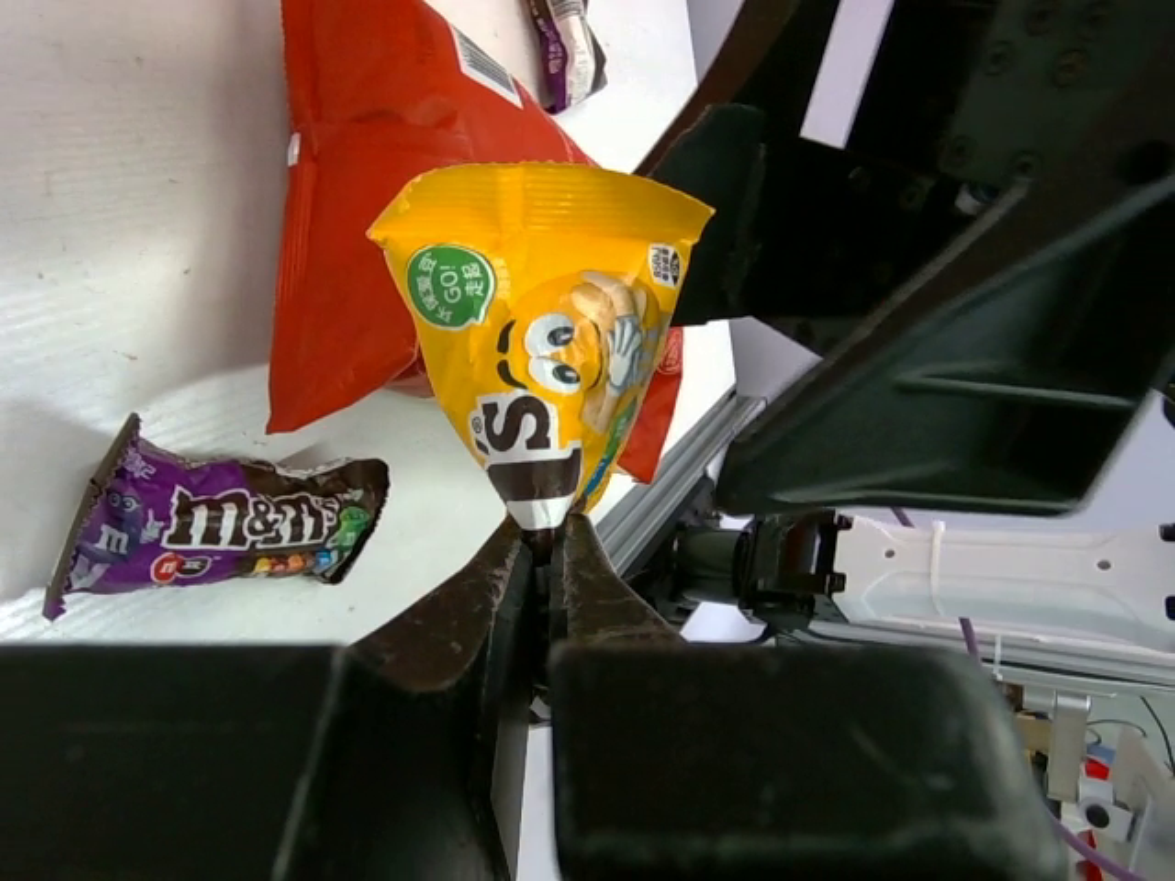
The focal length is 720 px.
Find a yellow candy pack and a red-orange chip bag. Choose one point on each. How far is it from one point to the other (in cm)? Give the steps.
Yellow candy pack: pixel (540, 270), depth ≈ 12.4 cm
Red-orange chip bag: pixel (397, 100), depth ≈ 25.2 cm
Difference in the image plane ≈ 10.8 cm
Depth difference = 25.2 − 12.4 = 12.8 cm
Distance = √(difference in the image plane² + depth difference²) = √(10.8² + 12.8²) = 16.7 cm
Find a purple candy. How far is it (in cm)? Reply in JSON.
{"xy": [166, 522], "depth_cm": 21.9}
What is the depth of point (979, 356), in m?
0.125
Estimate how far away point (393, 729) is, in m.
0.044
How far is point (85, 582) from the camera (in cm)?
21.1
